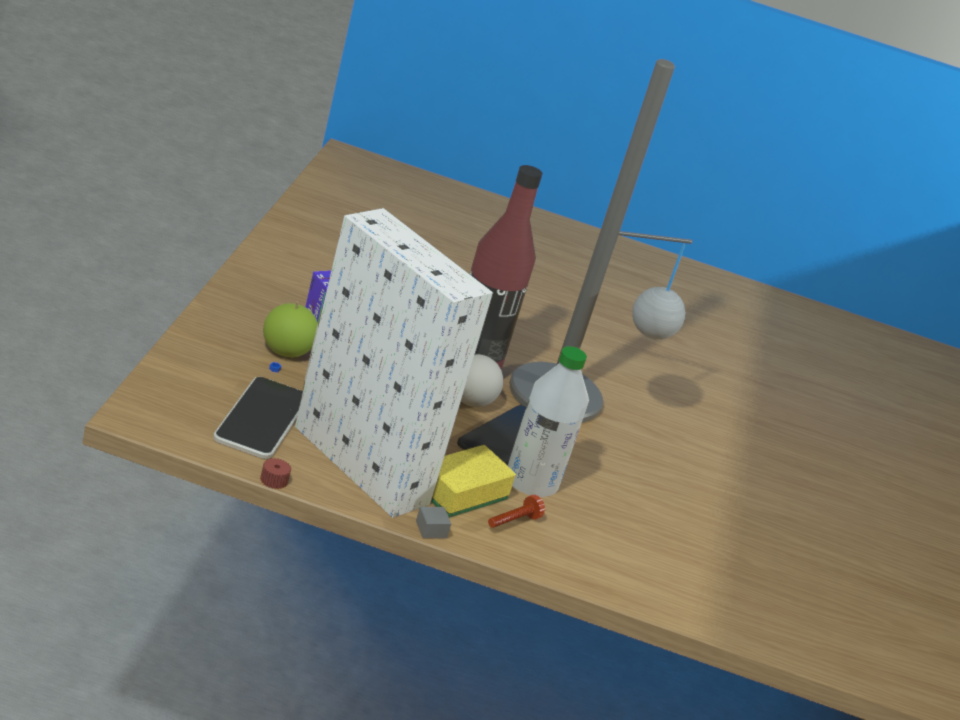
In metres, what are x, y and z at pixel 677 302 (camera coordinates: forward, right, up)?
(2.012, 0.247, 0.072)

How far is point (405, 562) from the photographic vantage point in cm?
284.3

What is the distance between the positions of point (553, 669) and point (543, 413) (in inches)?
37.43

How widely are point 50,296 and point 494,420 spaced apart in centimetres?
154.0

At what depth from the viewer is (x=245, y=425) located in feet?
6.193

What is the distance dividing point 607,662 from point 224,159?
180.2 cm

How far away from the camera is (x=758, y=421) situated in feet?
7.248

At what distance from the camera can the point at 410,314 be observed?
68.06 inches

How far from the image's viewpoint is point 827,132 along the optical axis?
2.439m

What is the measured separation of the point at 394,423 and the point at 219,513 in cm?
112.0

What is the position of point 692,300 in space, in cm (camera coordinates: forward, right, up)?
(246.5, 32.6, 9.1)

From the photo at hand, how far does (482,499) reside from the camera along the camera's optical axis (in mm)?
1872

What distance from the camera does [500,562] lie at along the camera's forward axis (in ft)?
5.924

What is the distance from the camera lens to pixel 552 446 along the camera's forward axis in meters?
1.891

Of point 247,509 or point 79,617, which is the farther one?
point 247,509

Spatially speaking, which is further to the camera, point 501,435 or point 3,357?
point 3,357

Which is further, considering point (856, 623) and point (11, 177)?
point (11, 177)
